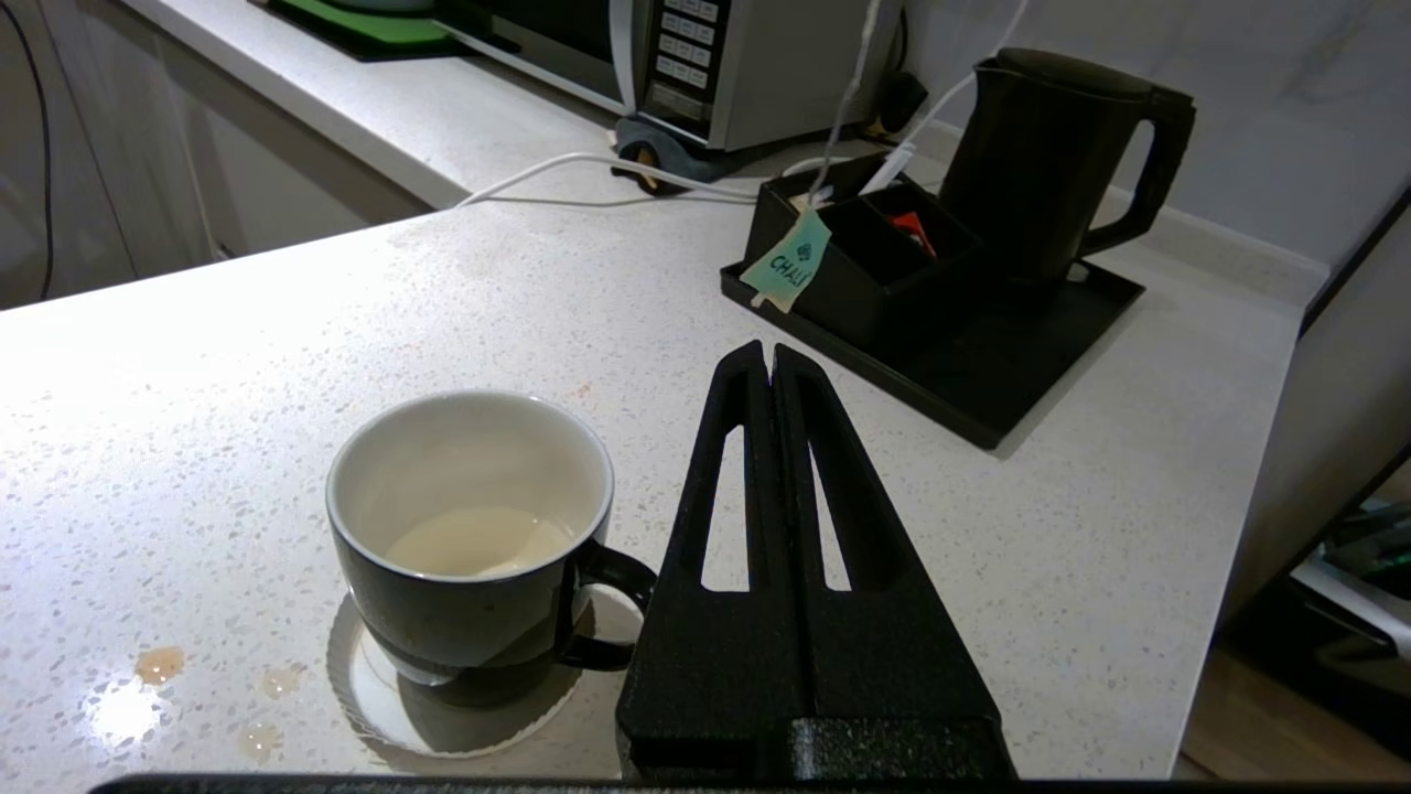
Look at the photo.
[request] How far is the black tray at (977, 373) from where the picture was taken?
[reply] The camera is 20.4 in from the black tray at (977, 373).
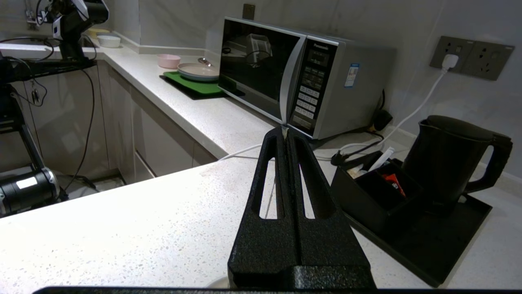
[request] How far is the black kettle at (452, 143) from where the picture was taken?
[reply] The camera is 20.0 in from the black kettle at (452, 143).
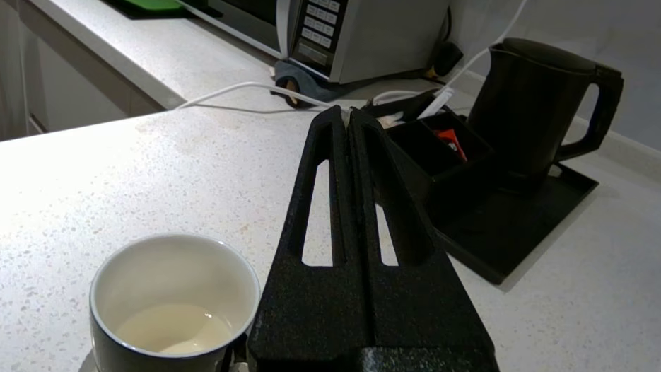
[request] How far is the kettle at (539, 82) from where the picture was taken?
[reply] The camera is 22.5 in from the kettle at (539, 82).
